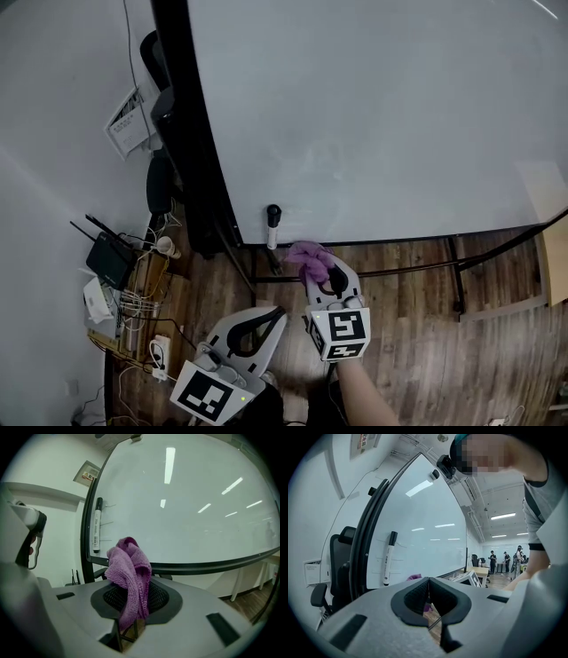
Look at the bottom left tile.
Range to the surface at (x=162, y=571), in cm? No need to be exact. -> ~11 cm
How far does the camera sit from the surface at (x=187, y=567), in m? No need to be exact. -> ~0.08 m
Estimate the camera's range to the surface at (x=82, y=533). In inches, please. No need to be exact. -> ~7 in
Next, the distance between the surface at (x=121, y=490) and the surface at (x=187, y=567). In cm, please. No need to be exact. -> ~21 cm
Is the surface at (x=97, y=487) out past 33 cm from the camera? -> no
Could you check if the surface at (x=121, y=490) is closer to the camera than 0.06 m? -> no
